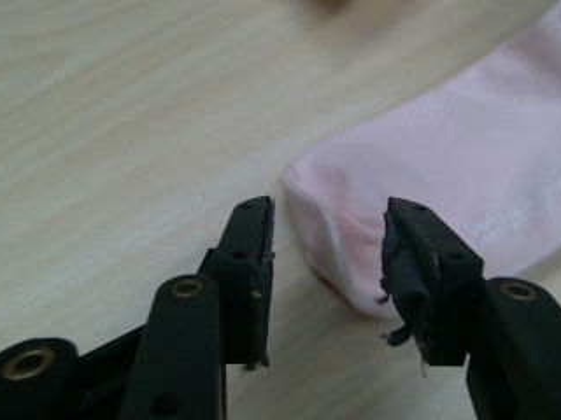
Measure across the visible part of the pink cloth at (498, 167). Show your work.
True span ≈ 8.1 cm
Endpoints: (450, 80), (546, 255)
Span in pixels = √((546 − 450)² + (255 − 80)²) = 200 px
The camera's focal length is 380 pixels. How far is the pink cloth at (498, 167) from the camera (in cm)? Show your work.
Distance = focal length × true span ÷ span in pixels = 380 × 8.1 ÷ 200 = 15.4 cm
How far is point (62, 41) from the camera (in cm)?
17.6
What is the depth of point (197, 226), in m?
0.139
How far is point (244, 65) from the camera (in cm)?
16.8
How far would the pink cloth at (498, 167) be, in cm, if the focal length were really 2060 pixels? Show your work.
Distance = focal length × true span ÷ span in pixels = 2060 × 8.1 ÷ 200 = 83.4 cm
